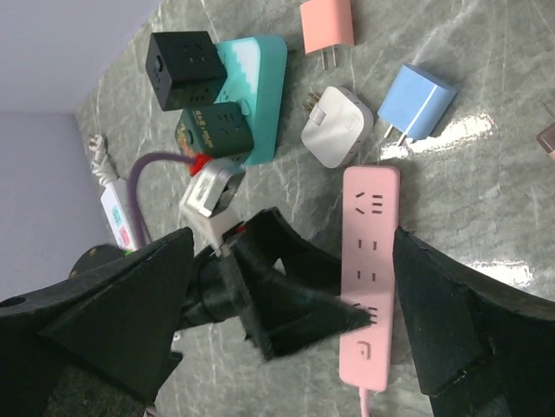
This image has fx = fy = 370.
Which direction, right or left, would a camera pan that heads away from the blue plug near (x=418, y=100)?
left
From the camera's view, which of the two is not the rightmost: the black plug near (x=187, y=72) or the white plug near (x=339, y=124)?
the black plug
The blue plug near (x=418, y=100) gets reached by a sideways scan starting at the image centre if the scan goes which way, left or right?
right
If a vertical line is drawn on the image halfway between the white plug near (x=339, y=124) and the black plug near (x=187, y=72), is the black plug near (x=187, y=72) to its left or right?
left
